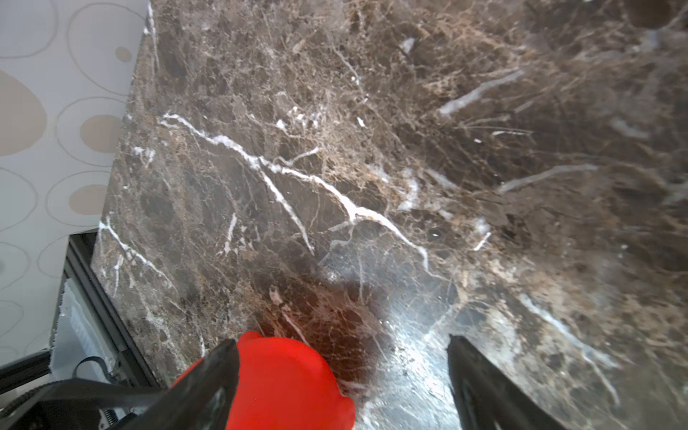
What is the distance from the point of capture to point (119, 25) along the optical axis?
30.6 cm

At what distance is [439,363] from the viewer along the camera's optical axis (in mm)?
153

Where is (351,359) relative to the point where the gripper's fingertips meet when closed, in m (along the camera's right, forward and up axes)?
(0.006, 0.086, -0.052)

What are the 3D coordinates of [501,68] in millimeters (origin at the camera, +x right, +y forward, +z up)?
(85, 129, 72)

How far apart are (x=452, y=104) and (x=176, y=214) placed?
28.4cm

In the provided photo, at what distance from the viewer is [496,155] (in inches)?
5.22

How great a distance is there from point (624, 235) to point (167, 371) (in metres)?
0.432

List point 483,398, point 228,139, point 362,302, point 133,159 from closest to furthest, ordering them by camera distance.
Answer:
point 483,398, point 362,302, point 228,139, point 133,159

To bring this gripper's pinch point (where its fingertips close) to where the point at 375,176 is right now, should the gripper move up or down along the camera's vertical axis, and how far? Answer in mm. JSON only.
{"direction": "up", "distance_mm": 74}

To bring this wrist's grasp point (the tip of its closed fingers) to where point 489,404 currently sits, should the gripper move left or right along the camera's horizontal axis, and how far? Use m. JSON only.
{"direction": "right", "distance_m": 0.042}

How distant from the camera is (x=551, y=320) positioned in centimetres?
12.7

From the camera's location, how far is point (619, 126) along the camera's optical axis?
0.364 feet

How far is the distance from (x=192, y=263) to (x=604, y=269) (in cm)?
32.4

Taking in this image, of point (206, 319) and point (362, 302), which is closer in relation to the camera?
point (362, 302)

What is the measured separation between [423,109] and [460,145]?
0.099 feet

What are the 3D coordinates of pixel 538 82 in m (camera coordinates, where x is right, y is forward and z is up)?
(0.100, 0.122, 0.062)

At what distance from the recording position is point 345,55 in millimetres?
167

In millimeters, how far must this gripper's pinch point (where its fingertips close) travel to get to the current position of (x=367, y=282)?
78

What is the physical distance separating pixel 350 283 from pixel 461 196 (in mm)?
93

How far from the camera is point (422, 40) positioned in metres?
0.145

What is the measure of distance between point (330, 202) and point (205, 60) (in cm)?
18.3

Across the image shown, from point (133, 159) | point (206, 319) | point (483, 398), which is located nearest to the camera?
point (483, 398)

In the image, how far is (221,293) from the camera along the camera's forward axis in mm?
241

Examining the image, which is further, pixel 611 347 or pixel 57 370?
pixel 57 370

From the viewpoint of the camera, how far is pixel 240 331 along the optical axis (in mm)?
233

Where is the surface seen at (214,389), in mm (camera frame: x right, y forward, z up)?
(-42, 78, -54)

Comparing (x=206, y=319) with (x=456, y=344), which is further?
(x=206, y=319)
